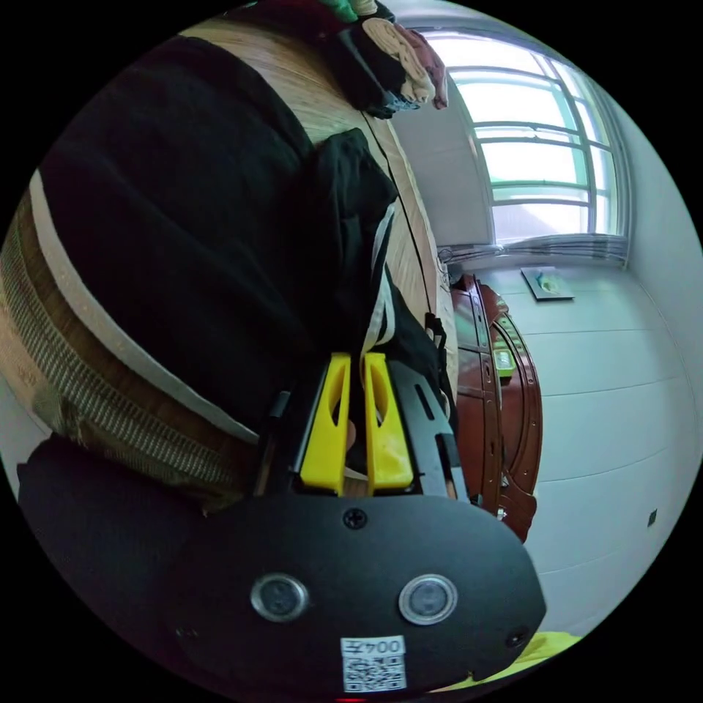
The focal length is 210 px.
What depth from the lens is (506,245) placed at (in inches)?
71.51

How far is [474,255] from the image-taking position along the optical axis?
6.742ft

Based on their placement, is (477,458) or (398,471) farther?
(477,458)

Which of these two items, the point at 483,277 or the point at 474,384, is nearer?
the point at 474,384

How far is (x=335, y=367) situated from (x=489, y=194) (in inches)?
104.34

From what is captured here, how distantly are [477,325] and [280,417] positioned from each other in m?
1.748

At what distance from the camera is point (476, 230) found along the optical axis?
1871 millimetres

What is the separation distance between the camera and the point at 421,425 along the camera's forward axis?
7.8 centimetres

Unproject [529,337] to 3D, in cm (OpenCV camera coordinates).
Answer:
(151.5, -18.2, 139.7)

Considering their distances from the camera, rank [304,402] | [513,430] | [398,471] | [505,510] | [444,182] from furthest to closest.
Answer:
[444,182] > [513,430] > [505,510] > [304,402] > [398,471]

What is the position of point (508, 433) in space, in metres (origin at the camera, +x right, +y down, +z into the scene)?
(0.968, 0.475, 1.026)

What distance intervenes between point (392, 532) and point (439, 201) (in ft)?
8.391

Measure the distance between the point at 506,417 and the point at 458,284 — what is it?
1425 mm

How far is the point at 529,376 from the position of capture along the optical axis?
1.181 metres

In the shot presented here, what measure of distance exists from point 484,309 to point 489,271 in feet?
3.288

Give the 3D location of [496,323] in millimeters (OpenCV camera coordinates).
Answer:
(1261, -311, 1562)

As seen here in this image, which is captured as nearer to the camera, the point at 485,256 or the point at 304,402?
the point at 304,402

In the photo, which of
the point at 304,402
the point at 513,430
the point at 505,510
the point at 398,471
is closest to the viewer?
the point at 398,471

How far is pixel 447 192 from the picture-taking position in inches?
62.92

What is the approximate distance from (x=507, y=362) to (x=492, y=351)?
0.483 feet

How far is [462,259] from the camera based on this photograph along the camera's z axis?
7.010 ft

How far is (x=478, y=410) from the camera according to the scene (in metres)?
1.056

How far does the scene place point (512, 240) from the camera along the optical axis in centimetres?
181.2
